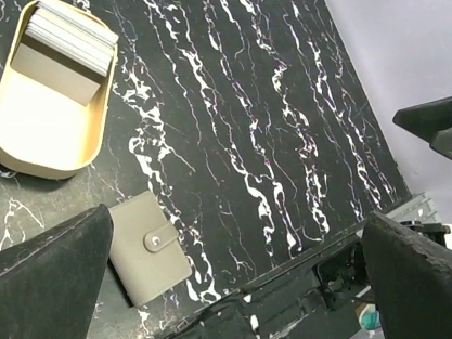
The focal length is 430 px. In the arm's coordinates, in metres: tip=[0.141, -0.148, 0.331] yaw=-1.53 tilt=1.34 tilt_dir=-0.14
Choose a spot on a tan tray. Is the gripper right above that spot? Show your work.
Tan tray: pixel (42, 133)
Where the gripper would land: (23, 294)
Offset right in the image ≈ -0.013 m (as if seen from straight overhead; perspective puts the point's pixel right of the landing spot)
Offset up in the image ≈ 0.159 m
Image right, in the arm's axes = (cos(yaw), sin(yaw)) = (cos(-1.53), sin(-1.53)) = (0.041, -0.999)
Image up, in the arm's axes = (-sin(yaw), cos(yaw)) = (0.999, 0.041)
Move = offset right * image right + offset up * image up = -0.013 * (0.041, -0.999) + 0.159 * (0.999, 0.041) = (0.158, 0.020) m
Target = tip + move = (0.141, -0.148) + (0.158, 0.020) = (0.299, -0.128) m
Distance to move = sqrt(0.158^2 + 0.020^2) = 0.159 m
Lined up (within 0.02 m)? 0.159 >= 0.02, so no
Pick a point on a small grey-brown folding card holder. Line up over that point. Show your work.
Small grey-brown folding card holder: pixel (147, 257)
Where the gripper would land: (23, 294)
Offset right in the image ≈ 0.109 m
Offset up in the image ≈ 0.045 m
Image right, in the arm's axes = (cos(yaw), sin(yaw)) = (cos(-1.53), sin(-1.53)) = (0.041, -0.999)
Image up, in the arm's axes = (-sin(yaw), cos(yaw)) = (0.999, 0.041)
Move = offset right * image right + offset up * image up = 0.109 * (0.041, -0.999) + 0.045 * (0.999, 0.041) = (0.049, -0.107) m
Target = tip + move = (0.141, -0.148) + (0.049, -0.107) = (0.190, -0.255) m
Distance to move = sqrt(0.049^2 + (-0.107)^2) = 0.118 m
Lined up to begin with (within 0.02 m)? 0.118 >= 0.02, so no
